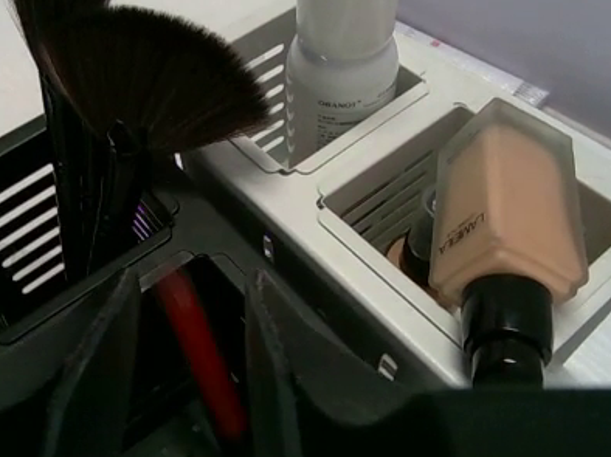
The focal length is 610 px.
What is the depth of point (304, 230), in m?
0.209
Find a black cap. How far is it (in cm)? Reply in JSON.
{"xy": [506, 309], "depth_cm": 16.1}
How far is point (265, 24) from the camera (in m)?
0.278
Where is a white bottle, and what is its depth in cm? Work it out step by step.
Location: (341, 67)
Edge pixels: (291, 48), (396, 51)
Span in pixels = √((396 − 291)² + (51 − 48)²) = 105 px
Actual span ≈ 3.9 cm
Distance from the camera = focal length × actual span ÷ span in pixels = 610 × 3.9 ÷ 105 = 22.7 cm
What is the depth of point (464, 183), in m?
0.196
